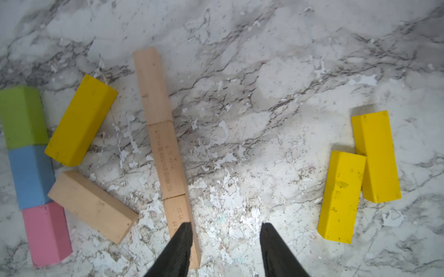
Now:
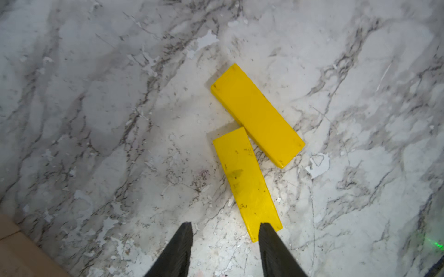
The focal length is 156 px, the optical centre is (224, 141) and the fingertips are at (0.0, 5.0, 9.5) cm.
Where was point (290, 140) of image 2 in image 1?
[393, 188]
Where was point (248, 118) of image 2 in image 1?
[374, 153]
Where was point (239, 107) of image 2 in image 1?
[371, 142]
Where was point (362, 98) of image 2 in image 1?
out of view
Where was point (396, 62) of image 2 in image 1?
out of view
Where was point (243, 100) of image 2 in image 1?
[378, 139]
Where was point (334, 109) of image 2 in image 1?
[428, 187]
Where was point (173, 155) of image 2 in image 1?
[298, 142]
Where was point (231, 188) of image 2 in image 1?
[330, 192]
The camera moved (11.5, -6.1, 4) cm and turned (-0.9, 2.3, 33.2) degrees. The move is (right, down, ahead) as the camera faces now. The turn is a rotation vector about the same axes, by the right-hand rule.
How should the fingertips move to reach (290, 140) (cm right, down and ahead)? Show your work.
Match in image 1: (393, 188)
Lens distortion: small
With the camera's turn undone = (393, 188) rotated by (0.9, -2.3, -33.2) degrees = (378, 89)
Disparity in x = 378 - 290 = 88 px
Pixels from centre = 378 - 224 = 154 px
Depth = (focal length * move right - pixels from centre * move ahead) / disparity = (156 * 11.5 - 154 * 4) / 88 = (1794 - 616) / 88 = 1178 / 88 = 13.4 cm
Right of the camera = (x - centre x) * depth / focal length = (290 - 224) * 13.4 / 156 = 5.7 cm
Down from the camera = (y - centre y) * depth / focal length = (140 - 141) * 13.4 / 156 = -0.1 cm
From the fingertips = (right, down, depth) - fingertips = (5.7, -0.1, 13.4) - (0.0, 5.0, 9.5) = (5.7, -5.1, 3.9) cm
Between the fingers? no
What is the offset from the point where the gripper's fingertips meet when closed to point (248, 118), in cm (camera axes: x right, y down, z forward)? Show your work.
Match in image 1: (374, 153)
Lens distortion: small
With the camera's turn undone = (374, 153) rotated by (0.9, -2.3, -33.2) degrees = (345, 71)
Disparity in x = 345 - 248 = 97 px
Pixels from centre = 345 - 224 = 121 px
Depth = (focal length * move right - pixels from centre * move ahead) / disparity = (156 * 11.5 - 121 * 4) / 97 = (1794 - 484) / 97 = 1310 / 97 = 13.5 cm
Right of the camera = (x - centre x) * depth / focal length = (248 - 224) * 13.5 / 156 = 2.1 cm
Down from the camera = (y - centre y) * depth / focal length = (118 - 141) * 13.5 / 156 = -2.0 cm
From the fingertips = (right, down, depth) - fingertips = (2.1, -2.0, 13.5) - (0.0, 5.0, 9.5) = (2.1, -7.0, 4.0) cm
Between the fingers? no
